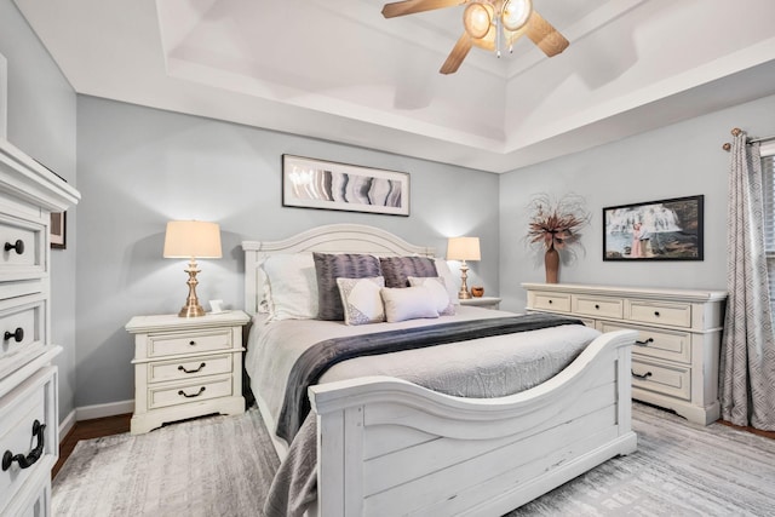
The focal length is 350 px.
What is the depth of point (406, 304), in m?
2.320
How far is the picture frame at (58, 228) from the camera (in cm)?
211.1
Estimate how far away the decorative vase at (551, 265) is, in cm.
366.4
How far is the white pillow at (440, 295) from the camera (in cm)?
255.1
